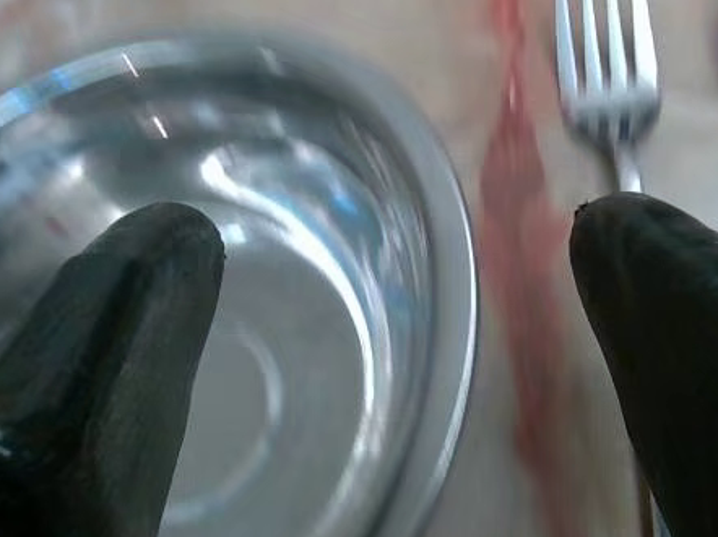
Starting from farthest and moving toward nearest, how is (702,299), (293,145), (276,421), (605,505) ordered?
(293,145), (276,421), (605,505), (702,299)

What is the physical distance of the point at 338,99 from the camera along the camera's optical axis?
0.15 meters

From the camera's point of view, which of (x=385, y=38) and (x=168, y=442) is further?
(x=385, y=38)

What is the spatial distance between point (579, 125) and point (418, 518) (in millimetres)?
97

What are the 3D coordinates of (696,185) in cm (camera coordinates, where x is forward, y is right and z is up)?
(13.7, 7.2, 1.8)

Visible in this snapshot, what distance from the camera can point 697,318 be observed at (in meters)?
0.07

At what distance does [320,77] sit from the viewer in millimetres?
152

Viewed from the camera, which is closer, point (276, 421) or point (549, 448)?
point (549, 448)

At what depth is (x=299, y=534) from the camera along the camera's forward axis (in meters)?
0.12

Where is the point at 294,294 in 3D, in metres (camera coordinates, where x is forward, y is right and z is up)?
(0.153, -0.015, -0.006)

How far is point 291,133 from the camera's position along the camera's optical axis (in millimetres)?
161

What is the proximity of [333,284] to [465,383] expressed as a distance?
4.0cm

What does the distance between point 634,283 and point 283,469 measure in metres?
0.08

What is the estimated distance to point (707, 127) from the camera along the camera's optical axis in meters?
0.14

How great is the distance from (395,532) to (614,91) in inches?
4.44

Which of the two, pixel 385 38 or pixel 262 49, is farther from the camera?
pixel 385 38

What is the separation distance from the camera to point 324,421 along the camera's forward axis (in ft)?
0.44

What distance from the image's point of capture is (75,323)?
6.4cm

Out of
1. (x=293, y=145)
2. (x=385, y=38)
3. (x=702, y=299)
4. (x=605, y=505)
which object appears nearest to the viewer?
(x=702, y=299)

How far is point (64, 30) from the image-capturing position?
26.7cm

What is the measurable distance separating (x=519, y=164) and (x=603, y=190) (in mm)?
20

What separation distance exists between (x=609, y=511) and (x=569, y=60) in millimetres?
110

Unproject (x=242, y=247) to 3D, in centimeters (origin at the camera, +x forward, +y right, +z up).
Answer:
(16.5, -2.9, 0.5)
